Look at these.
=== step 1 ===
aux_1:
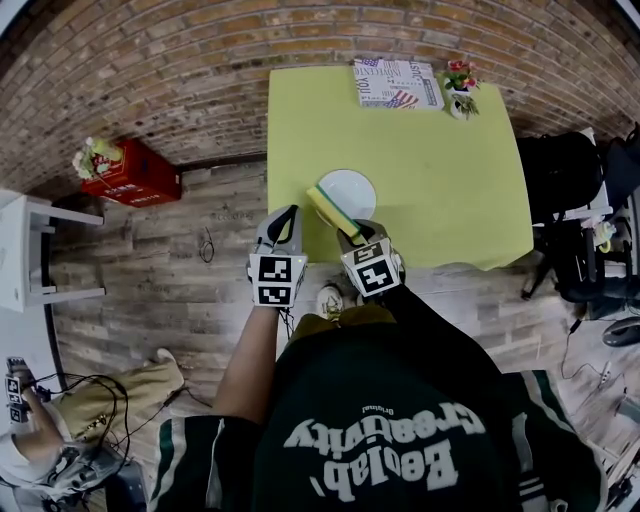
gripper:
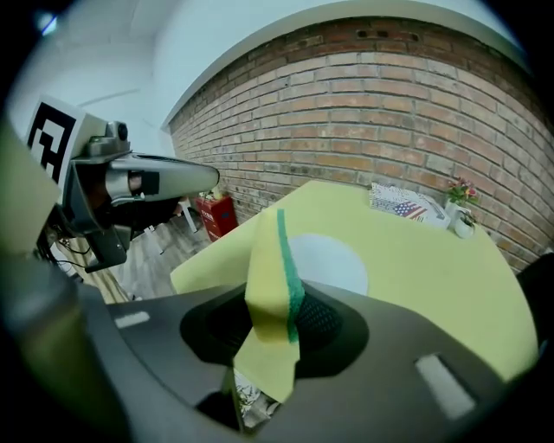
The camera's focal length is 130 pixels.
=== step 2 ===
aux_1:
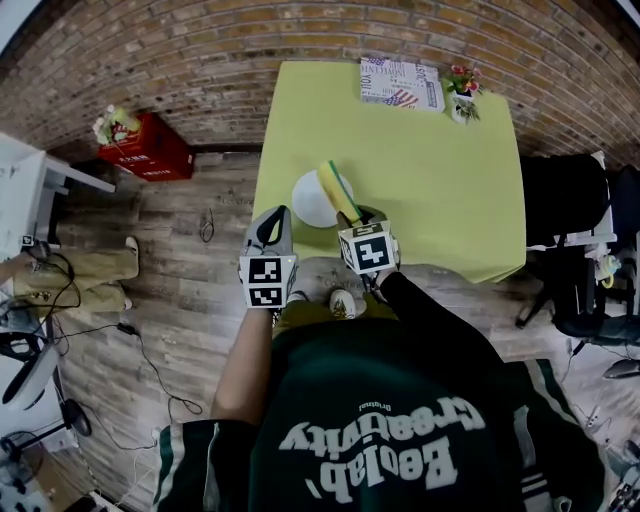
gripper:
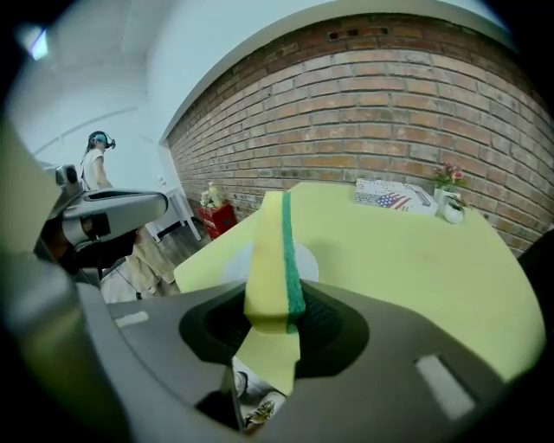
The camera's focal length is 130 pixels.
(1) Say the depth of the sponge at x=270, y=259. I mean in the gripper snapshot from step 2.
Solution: Around 0.096 metres.
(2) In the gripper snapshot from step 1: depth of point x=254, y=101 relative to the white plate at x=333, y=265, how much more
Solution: By about 0.365 metres.
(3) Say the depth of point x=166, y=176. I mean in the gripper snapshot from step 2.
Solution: 1.598 metres or so.
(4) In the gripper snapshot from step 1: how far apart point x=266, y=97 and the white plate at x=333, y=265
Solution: They're about 0.744 metres apart.
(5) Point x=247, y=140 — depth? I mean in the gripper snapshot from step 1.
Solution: 0.696 metres from the camera.
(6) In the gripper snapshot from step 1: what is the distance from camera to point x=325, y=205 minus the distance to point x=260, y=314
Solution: Point x=325, y=205 is farther by 0.291 metres.
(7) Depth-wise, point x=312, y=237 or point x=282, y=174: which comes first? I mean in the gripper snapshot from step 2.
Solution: Point x=312, y=237 sits closer.
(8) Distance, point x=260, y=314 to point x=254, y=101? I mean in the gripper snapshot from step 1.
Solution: About 0.826 metres.
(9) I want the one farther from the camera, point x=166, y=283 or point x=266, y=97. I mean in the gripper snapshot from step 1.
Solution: Probably point x=166, y=283.
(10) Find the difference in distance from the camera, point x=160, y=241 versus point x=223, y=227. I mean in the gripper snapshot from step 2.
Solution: It's 0.583 metres farther away.
